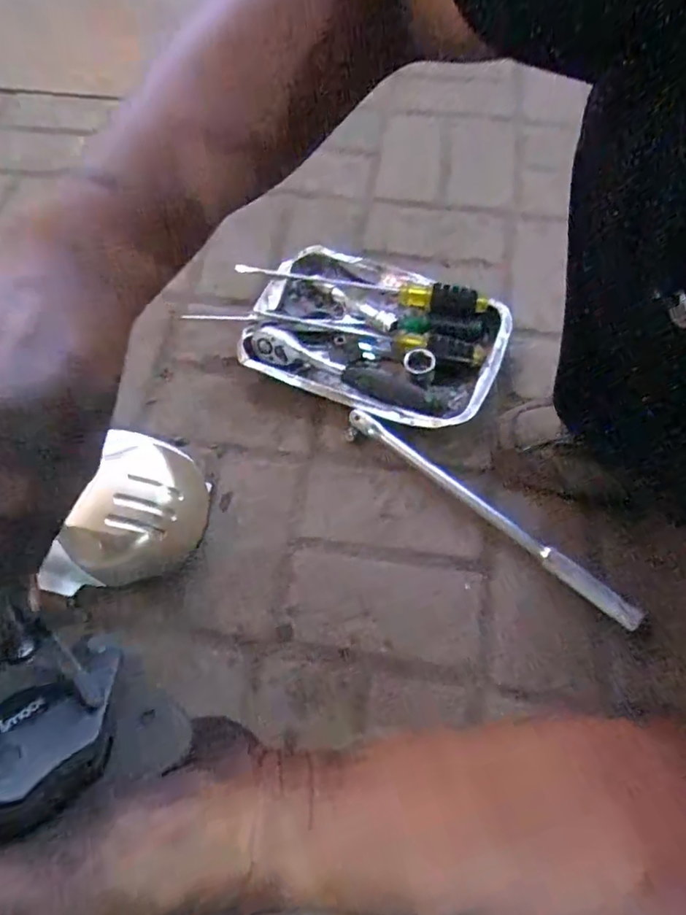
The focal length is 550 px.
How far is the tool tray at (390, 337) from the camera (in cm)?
69.1
